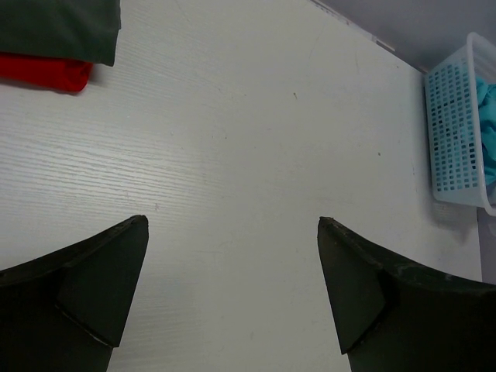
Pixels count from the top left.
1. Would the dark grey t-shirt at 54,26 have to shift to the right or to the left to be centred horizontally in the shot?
right
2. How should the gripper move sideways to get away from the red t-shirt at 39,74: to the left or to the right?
right
